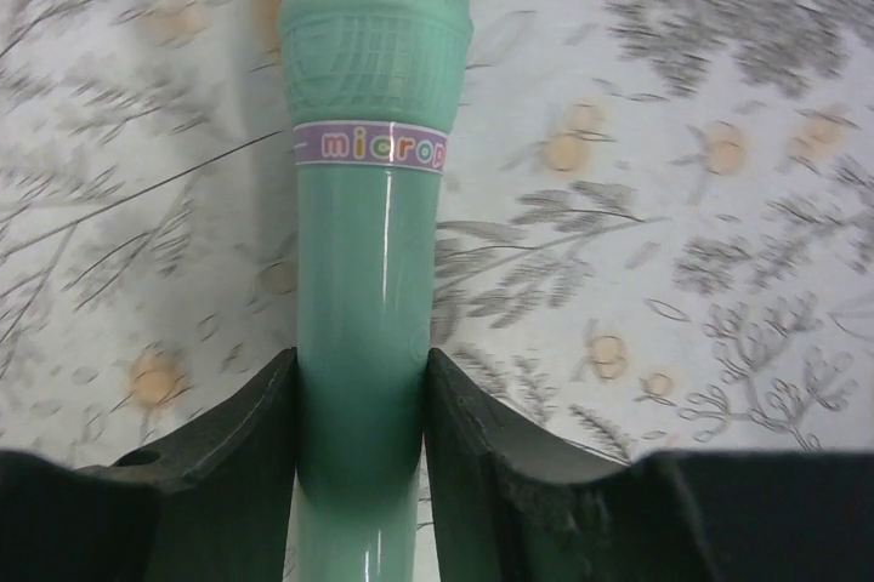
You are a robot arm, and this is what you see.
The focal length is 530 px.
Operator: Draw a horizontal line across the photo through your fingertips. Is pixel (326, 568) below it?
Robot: Yes.
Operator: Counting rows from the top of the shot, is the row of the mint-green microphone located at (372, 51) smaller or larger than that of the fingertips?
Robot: Smaller.
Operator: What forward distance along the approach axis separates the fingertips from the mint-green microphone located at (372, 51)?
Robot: About 0.027 m.
